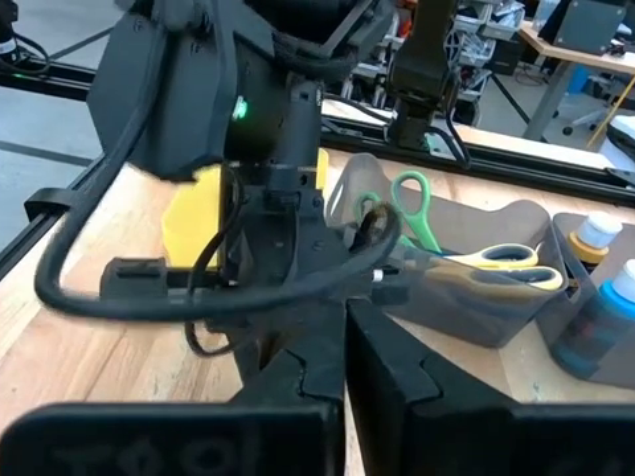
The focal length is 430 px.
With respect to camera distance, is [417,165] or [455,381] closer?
[455,381]

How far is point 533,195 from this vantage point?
1.998 ft

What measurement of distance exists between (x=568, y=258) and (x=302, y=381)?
0.366 meters

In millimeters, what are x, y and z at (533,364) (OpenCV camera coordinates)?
(183, 107, 370)

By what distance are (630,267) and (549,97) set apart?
2.430 metres

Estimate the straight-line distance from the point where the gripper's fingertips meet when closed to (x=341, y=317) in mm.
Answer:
18

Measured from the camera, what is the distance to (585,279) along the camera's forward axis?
346mm

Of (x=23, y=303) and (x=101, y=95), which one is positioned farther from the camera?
(x=23, y=303)

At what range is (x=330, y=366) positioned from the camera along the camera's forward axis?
0.069 metres

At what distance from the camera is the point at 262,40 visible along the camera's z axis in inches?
7.01

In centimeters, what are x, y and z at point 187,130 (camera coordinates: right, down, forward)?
(-4.6, -3.8, 15.1)

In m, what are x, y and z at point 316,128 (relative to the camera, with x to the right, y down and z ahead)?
(-0.001, -0.058, 0.232)

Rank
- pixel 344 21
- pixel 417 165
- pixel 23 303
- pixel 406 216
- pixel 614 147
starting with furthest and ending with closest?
pixel 614 147, pixel 417 165, pixel 406 216, pixel 23 303, pixel 344 21

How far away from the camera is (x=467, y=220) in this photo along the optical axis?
0.432m

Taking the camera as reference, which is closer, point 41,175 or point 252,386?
point 252,386

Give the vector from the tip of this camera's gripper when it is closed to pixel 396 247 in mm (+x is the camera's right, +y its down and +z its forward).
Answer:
(53, -12, 218)

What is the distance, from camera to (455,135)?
0.628 meters

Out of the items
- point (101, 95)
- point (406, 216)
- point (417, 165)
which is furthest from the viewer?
point (417, 165)

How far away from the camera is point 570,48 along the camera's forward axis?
1918mm

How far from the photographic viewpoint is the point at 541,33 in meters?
1.987

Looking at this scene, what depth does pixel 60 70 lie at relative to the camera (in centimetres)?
63.2

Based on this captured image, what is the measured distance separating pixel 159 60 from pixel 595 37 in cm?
228.1

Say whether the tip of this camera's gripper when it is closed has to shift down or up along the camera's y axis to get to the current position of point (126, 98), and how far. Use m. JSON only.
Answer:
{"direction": "up", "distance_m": 0.072}

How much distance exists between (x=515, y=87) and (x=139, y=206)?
4.012m

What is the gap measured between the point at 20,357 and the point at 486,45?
212.8cm

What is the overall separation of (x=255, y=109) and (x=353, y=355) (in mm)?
125

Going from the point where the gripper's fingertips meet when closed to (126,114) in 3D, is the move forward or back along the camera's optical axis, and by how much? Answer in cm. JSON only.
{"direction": "forward", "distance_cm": 4.9}
